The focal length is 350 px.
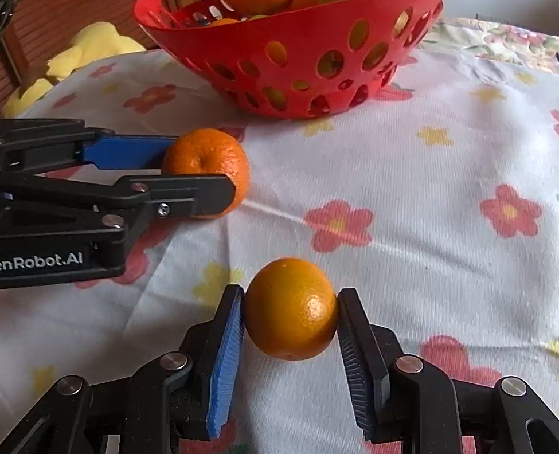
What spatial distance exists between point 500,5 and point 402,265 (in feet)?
6.856

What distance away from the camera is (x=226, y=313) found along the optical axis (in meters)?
0.102

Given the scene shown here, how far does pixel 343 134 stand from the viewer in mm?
219

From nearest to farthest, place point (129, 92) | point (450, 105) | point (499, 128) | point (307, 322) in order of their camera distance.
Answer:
point (307, 322), point (499, 128), point (450, 105), point (129, 92)

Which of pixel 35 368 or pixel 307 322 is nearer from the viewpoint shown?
pixel 307 322

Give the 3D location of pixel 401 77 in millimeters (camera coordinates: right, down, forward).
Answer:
(101, -123, 262)

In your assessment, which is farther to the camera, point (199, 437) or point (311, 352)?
point (311, 352)

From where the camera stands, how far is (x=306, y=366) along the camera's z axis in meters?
0.127

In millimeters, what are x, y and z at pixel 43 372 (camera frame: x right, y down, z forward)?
(-115, 73, 133)

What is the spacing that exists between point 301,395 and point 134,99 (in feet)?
1.004

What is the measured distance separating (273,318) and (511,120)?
221 mm

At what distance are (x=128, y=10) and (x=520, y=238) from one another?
4.105ft

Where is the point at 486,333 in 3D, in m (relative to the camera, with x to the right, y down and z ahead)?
(0.083, 0.044, 0.121)

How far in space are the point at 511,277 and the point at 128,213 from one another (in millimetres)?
160

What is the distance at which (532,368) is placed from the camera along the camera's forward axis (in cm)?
10.5

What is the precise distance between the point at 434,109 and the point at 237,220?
0.528 feet

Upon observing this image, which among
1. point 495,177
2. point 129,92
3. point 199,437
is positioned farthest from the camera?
point 129,92

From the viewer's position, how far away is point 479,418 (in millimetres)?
64

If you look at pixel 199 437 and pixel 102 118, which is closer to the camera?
pixel 199 437

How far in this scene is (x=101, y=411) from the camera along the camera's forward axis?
0.219 feet

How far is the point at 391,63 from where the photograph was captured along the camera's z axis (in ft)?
0.638

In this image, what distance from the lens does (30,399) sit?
123 millimetres

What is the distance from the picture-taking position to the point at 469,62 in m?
0.274
